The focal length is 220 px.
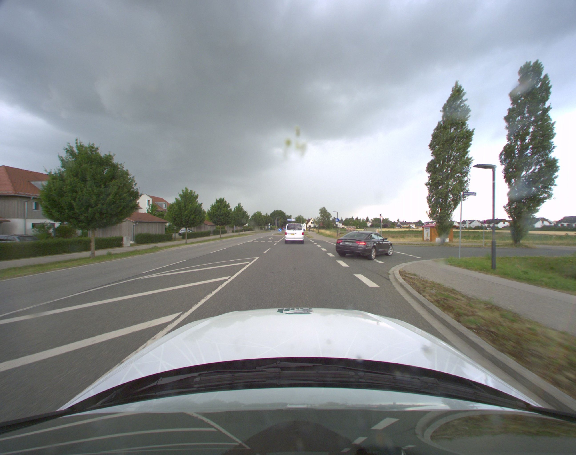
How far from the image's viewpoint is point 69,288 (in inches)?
219

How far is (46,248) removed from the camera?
54.5 feet

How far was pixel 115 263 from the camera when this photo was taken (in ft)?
31.9

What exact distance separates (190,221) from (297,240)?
1368cm

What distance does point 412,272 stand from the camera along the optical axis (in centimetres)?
754

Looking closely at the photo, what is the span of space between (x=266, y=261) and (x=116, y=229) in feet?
87.9

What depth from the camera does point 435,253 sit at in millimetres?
14882

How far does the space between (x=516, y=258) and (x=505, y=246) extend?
37.1ft

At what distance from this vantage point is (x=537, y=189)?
19.8 meters

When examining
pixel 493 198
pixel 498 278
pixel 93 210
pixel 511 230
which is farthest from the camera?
pixel 511 230

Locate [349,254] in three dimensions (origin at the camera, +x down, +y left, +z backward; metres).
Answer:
(1.33, -2.75, -10.41)

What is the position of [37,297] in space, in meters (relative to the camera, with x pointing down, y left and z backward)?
(1.62, 5.87, -4.98)

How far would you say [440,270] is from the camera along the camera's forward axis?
27.3 feet

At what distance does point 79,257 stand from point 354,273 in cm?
1866

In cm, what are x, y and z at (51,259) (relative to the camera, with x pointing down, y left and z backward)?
(224, 1651, -1482)

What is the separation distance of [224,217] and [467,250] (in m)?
32.6

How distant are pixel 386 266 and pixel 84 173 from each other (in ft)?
58.5

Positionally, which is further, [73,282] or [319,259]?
[319,259]

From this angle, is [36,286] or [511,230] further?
[511,230]

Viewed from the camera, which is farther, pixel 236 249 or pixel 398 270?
pixel 236 249

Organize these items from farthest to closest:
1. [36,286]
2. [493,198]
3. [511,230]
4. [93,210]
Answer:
[511,230]
[93,210]
[493,198]
[36,286]

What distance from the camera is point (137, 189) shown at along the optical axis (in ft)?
53.6

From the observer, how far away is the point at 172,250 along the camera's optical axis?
15178 millimetres
